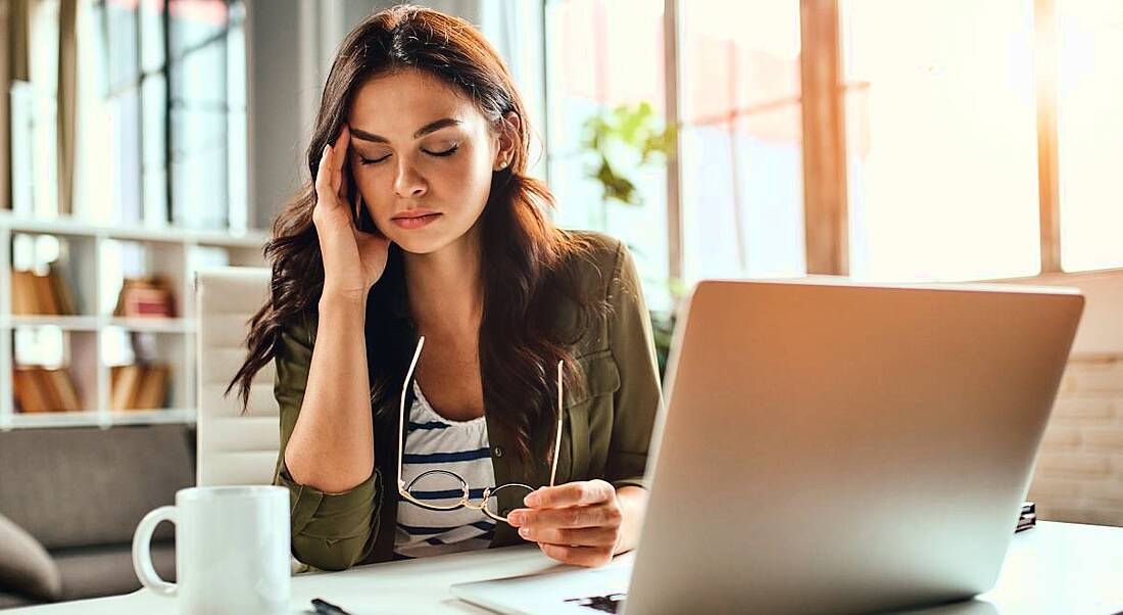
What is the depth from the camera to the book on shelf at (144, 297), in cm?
420.7
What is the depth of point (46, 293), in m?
3.971
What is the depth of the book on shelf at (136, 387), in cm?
422.3
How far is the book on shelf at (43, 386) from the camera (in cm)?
397.9
